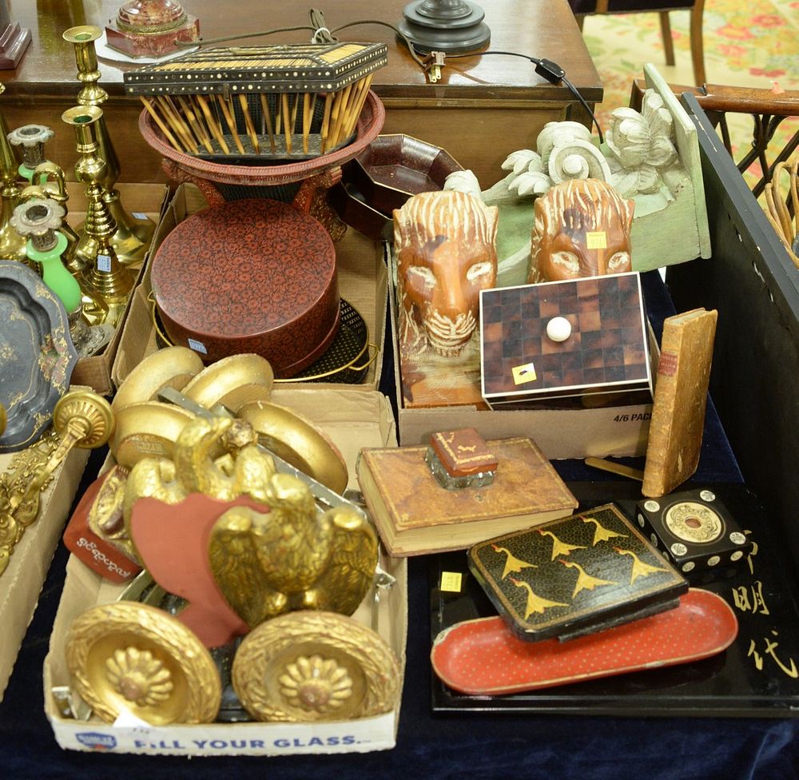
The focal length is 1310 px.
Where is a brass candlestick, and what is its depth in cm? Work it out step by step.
Position in the image: (94, 94)
Endpoints: (80, 27), (128, 264)
Size in the image = sqrt((128 - 80)^2 + (264 - 27)^2) = 242 px
Real size: about 26.2 cm
Distance = focal length * real size / size in the image = 1310 * 26.2 / 242 = 141.8 cm
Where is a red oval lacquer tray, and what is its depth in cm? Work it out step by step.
Position in the image: (584, 655)
Endpoints: (433, 667), (737, 626)
Size in the image = sqrt((737 - 433)^2 + (667 - 626)^2) = 307 px
Real size: about 25.8 cm
Distance = focal length * real size / size in the image = 1310 * 25.8 / 307 = 110.1 cm
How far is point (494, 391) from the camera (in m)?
1.210
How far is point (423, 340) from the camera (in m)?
1.291
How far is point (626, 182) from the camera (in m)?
1.422
